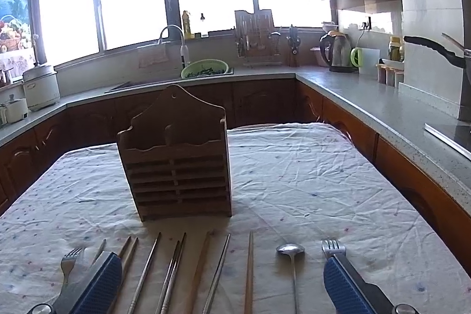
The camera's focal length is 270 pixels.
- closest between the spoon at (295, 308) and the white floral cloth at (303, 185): the spoon
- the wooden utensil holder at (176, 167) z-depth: 362 mm
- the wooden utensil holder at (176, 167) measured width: 150 mm
